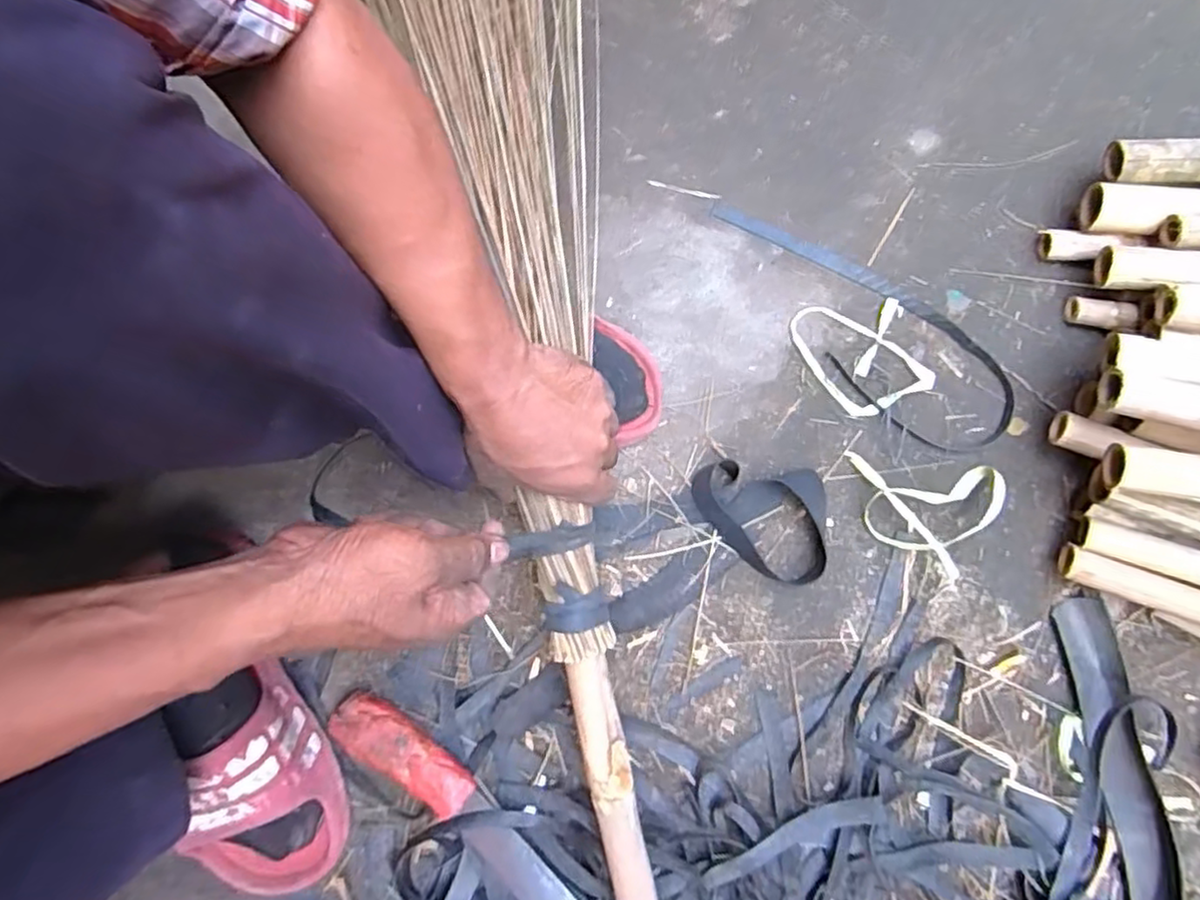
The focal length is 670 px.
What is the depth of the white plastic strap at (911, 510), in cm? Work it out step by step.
Edges: (862, 509), (1003, 509)
Actual size ≈ 11.4 cm
Apparent size = 1003 − 862 = 141 px
Depth = focal length × actual size ÷ apparent size = 670 × 11.4 ÷ 141 = 54.2 cm
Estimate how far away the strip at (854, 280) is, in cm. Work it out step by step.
Edges: (724, 205), (971, 450)
Actual size ≈ 30.5 cm
Apparent size = √((971 − 724)² + (450 − 205)²) = 348 px
Depth = focal length × actual size ÷ apparent size = 670 × 30.5 ÷ 348 = 58.7 cm
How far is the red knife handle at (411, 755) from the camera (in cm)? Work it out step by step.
Edges: (337, 706), (468, 803)
Actual size ≈ 12.6 cm
Apparent size = √((468 − 337)² + (803 − 706)²) = 163 px
Depth = focal length × actual size ÷ apparent size = 670 × 12.6 ÷ 163 = 51.8 cm
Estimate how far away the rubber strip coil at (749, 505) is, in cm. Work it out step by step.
Edges: (692, 500), (826, 500)
Actual size ≈ 11.0 cm
Apparent size = 826 − 692 = 134 px
Depth = focal length × actual size ÷ apparent size = 670 × 11.0 ÷ 134 = 55.0 cm
